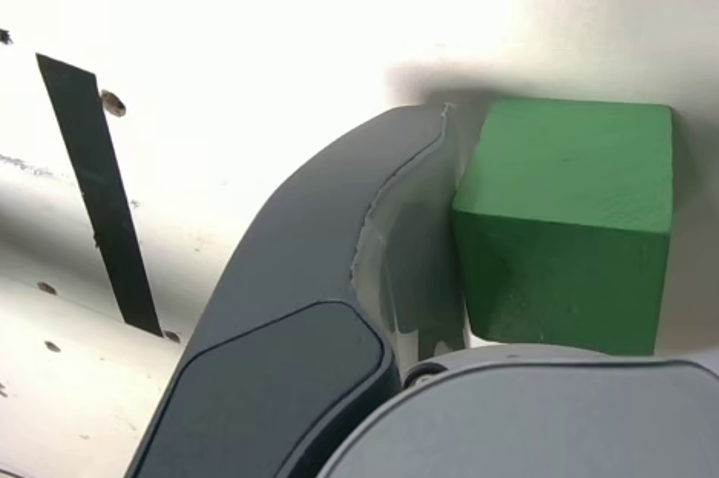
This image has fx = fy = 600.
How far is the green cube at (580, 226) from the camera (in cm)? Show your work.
Actual size ≈ 3.8 cm
Endpoints: (453, 219), (670, 231)
Size in the image = √((670 − 453)² + (231 − 219)²) = 217 px
Depth = focal length × actual size ÷ size in the image = 600 × 3.8 ÷ 217 = 10.5 cm
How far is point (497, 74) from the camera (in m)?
0.137
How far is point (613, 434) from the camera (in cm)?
5.3
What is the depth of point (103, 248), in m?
0.239
